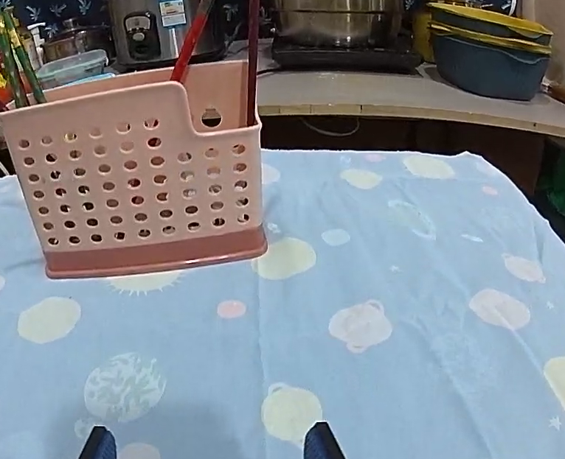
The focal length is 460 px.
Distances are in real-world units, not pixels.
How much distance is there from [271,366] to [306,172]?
271mm

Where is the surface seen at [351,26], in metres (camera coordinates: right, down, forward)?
(0.137, -0.380, 0.787)

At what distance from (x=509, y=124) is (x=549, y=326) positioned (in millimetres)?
448

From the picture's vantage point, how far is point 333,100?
0.66 meters

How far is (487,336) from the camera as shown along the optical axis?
0.924 ft

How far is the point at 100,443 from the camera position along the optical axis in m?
0.09

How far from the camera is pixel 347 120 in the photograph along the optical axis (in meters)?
0.71

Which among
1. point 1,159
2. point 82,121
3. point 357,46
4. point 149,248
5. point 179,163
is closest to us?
point 82,121

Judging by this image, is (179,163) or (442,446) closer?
(442,446)

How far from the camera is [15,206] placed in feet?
1.48

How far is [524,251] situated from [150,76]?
34.1 cm

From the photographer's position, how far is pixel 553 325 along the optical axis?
0.953ft

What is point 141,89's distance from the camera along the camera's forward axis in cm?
27.8

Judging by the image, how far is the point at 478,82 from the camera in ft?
2.36

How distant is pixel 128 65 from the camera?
90.8cm

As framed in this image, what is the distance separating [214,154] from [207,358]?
0.14m

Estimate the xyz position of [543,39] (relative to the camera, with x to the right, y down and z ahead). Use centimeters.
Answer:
(45.5, -34.9, 65.0)

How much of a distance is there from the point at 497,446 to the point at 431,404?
4.6 centimetres

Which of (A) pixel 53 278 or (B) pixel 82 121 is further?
(A) pixel 53 278

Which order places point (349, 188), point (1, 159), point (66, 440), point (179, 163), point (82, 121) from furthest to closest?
point (1, 159)
point (349, 188)
point (179, 163)
point (82, 121)
point (66, 440)

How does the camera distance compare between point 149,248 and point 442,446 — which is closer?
point 442,446

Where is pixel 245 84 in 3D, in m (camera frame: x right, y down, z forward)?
(-0.025, -0.114, 0.344)

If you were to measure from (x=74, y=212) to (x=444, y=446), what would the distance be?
293 millimetres
